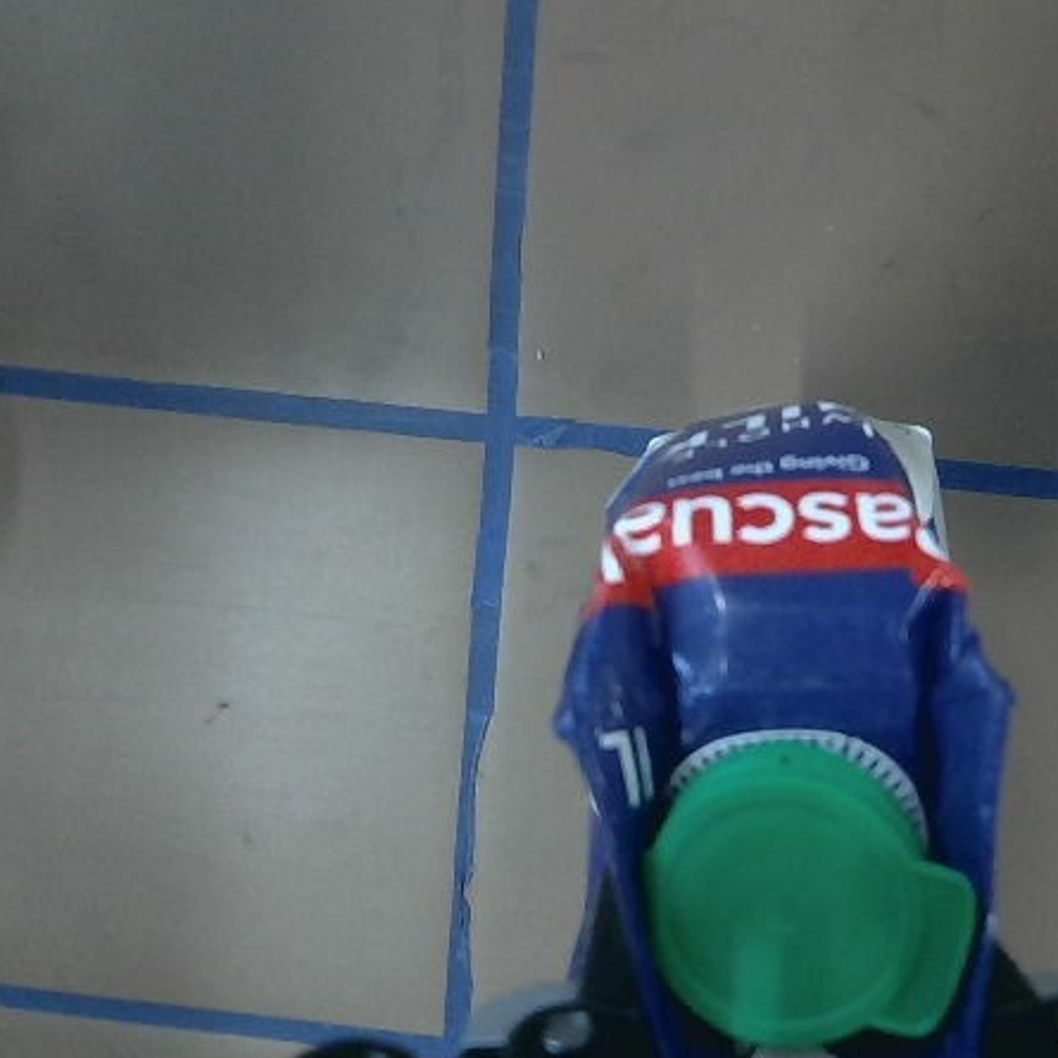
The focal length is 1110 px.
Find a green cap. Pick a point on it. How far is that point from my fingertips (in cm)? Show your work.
Where the fingertips would meet: at (775, 928), depth ≈ 16.0 cm
Green cap: at (809, 928), depth ≈ 11.7 cm
Forward = object depth - fingertip depth = 11.7 - 16.0 = -4.3 cm
Right of the fingertips ≈ 0.0 cm
Down from the fingertips ≈ -1.6 cm
Distance = √(forward² + right² + down²) = √((-4.3)² + 0.0² + (-1.6)²) = 4.6 cm
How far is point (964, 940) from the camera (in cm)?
11.7
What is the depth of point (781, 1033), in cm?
11.8
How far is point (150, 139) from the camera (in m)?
0.360
